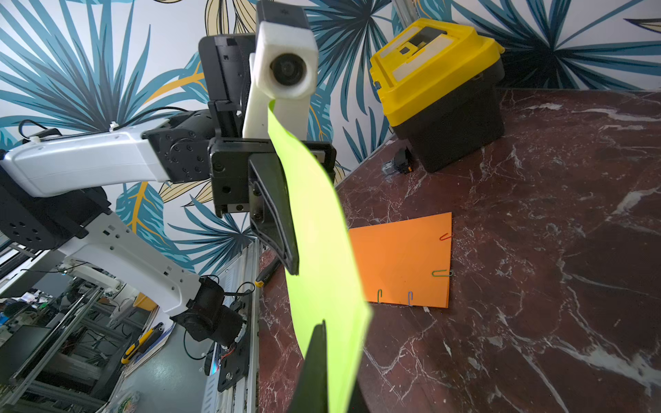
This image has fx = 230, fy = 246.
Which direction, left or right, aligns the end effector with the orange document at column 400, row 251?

Right for the orange document at column 400, row 251.

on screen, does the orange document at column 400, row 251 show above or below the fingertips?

In the image, the orange document at column 400, row 251 is above the fingertips.

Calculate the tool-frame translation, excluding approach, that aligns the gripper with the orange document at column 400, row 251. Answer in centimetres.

Go 12.6 centimetres right and 15.5 centimetres down.

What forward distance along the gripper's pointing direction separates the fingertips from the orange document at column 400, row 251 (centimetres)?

25.5 centimetres in the pointing direction.

